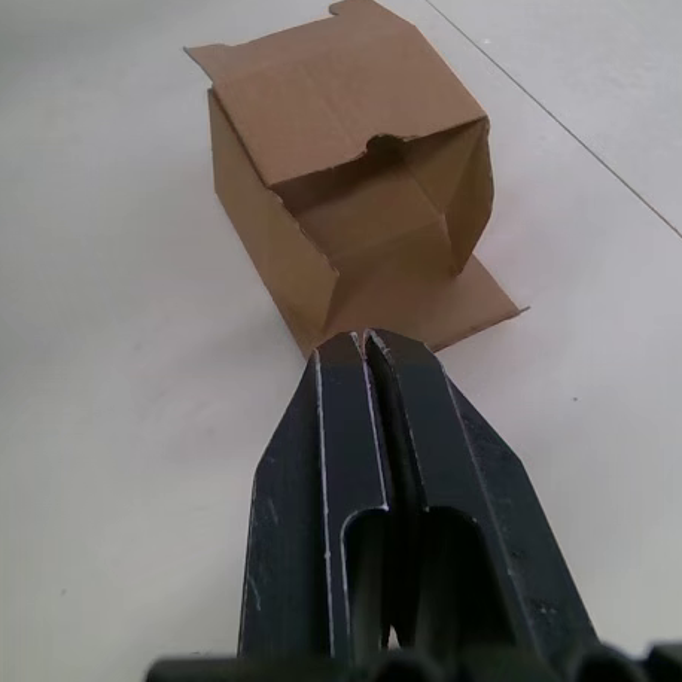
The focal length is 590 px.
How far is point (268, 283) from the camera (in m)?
0.26
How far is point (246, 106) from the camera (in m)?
0.24
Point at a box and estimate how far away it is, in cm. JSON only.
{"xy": [352, 139], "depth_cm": 23.4}
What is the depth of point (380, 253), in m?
0.28
